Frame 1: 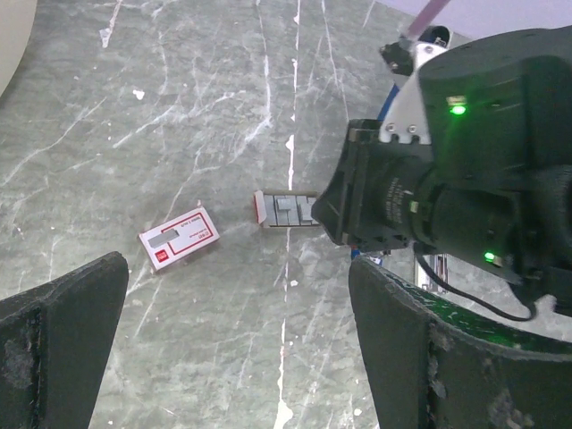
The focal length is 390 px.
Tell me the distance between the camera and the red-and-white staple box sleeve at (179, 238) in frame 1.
Roughly 35.7cm
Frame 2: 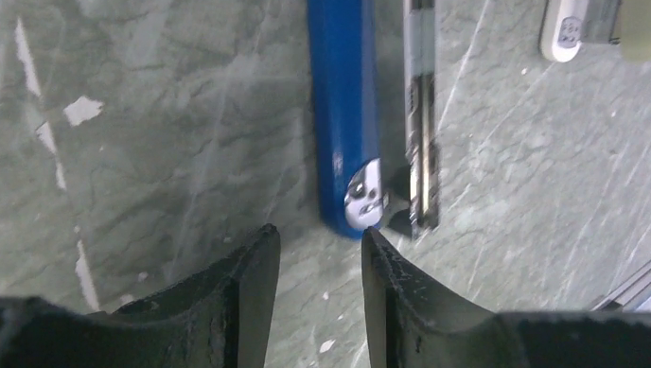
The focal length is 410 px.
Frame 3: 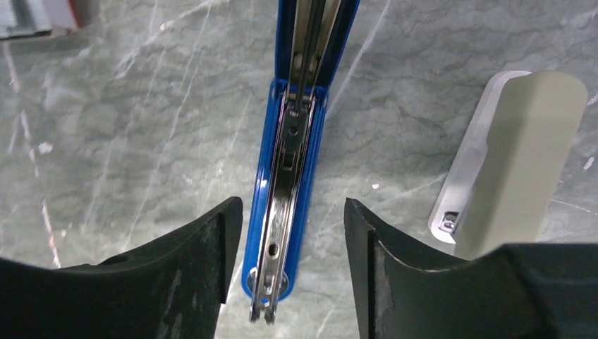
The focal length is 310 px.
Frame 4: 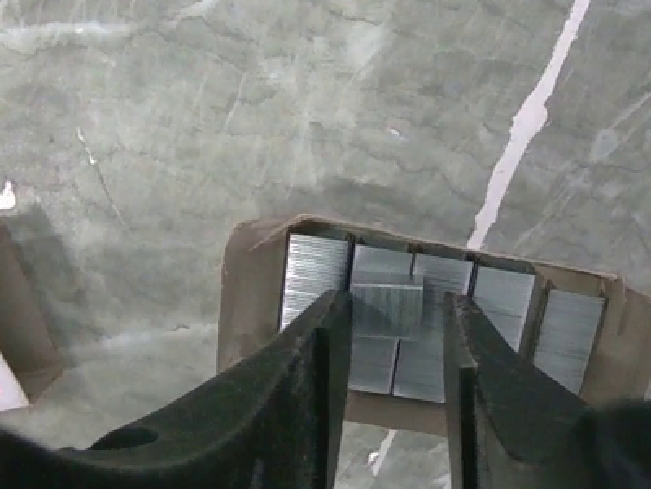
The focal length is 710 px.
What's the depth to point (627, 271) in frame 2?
Roughly 44.8cm
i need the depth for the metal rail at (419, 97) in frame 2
Roughly 12.8cm
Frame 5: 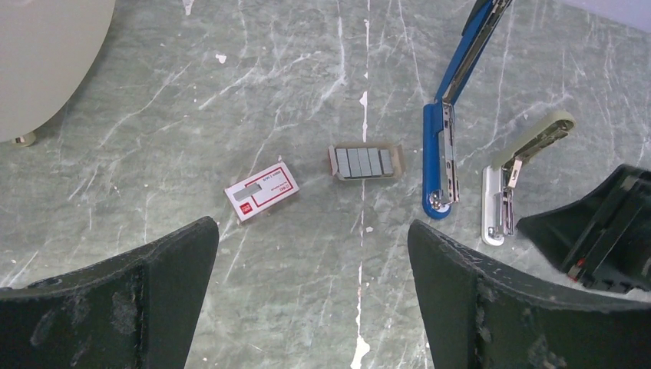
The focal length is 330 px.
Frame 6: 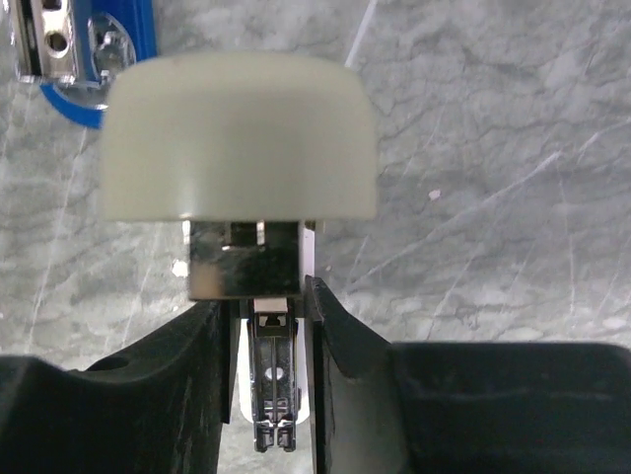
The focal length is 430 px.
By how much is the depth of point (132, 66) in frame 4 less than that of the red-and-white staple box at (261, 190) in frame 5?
18.8cm
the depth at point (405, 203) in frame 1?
Roughly 26.0cm
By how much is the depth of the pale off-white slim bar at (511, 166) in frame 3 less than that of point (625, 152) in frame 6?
2.6cm
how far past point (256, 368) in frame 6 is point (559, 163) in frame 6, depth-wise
Roughly 2.2cm
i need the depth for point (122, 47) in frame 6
Roughly 12.6cm
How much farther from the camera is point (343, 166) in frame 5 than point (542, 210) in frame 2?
10.7cm
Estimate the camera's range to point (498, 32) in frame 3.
Roughly 15.9cm
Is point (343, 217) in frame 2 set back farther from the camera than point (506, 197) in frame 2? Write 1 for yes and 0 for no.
0
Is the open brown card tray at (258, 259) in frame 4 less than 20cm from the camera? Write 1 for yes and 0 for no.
1
